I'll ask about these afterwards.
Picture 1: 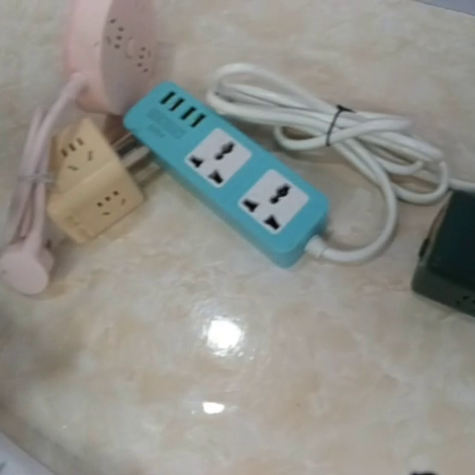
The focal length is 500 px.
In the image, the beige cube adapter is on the left.
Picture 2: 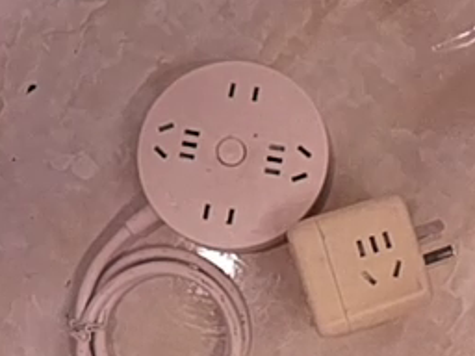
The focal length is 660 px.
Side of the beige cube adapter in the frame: right.
